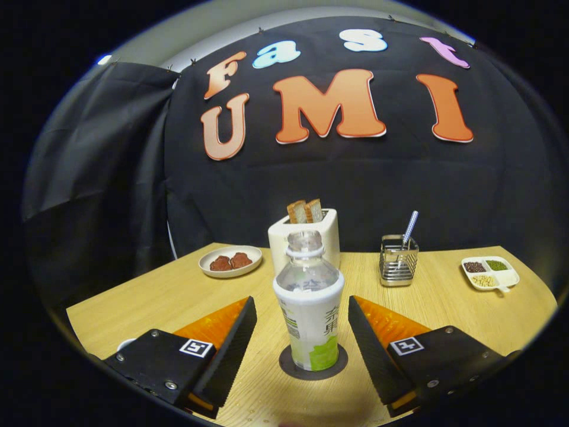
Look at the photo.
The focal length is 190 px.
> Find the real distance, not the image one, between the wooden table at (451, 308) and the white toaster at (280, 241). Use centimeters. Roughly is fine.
37 cm
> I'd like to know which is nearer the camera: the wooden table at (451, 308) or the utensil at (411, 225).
the wooden table
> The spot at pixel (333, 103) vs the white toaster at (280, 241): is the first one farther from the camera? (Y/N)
Y
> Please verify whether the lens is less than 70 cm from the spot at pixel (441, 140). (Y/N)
Y
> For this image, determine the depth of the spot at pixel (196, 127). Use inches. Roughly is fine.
32 in
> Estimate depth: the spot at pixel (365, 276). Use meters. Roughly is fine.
0.38 m
